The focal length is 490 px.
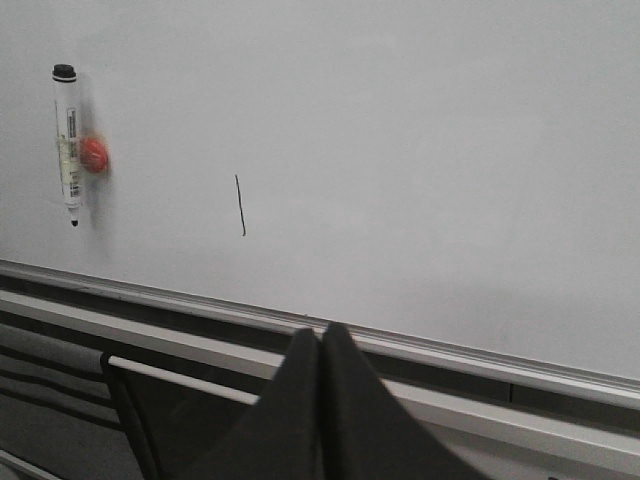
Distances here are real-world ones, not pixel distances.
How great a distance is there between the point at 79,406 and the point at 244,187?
1.416 ft

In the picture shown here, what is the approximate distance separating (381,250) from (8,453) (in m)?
0.851

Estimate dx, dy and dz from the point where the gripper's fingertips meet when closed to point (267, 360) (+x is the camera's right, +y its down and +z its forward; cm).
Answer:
(-5.0, 8.1, 30.5)

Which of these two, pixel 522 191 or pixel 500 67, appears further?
pixel 522 191

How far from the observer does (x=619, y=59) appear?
231 millimetres

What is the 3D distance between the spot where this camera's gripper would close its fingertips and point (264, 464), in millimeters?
54

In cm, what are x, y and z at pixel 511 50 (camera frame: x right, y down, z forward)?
(9.4, -9.0, 24.8)

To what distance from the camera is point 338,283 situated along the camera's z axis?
0.356 meters

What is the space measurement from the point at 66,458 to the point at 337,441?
804 mm

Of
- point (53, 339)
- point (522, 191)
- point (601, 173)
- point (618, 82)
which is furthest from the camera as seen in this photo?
point (53, 339)

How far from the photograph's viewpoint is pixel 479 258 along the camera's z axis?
0.993 ft

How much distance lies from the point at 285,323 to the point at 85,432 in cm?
41.7

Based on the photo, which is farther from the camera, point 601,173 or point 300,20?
point 300,20

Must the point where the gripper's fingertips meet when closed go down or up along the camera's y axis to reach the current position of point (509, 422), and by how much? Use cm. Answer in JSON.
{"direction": "down", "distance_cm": 10.0}

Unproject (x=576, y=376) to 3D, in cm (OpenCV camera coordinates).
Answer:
(15.4, 8.9, 30.1)

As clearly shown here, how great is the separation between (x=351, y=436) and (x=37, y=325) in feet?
2.054

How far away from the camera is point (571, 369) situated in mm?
304

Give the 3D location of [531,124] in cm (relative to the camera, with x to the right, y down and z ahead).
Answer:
(10.9, -5.5, 25.9)

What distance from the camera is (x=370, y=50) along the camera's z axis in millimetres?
276

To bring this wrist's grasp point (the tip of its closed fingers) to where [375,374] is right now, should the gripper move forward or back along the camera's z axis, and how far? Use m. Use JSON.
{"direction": "back", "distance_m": 0.028}

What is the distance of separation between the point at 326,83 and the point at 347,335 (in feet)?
0.721

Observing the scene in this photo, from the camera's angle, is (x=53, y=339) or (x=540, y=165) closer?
(x=540, y=165)

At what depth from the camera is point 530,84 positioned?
251 mm

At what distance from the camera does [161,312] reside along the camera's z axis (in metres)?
0.464

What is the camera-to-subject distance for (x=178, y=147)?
363 millimetres

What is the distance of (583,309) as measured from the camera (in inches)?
11.40

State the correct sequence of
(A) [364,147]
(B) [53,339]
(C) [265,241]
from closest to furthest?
(A) [364,147] < (C) [265,241] < (B) [53,339]
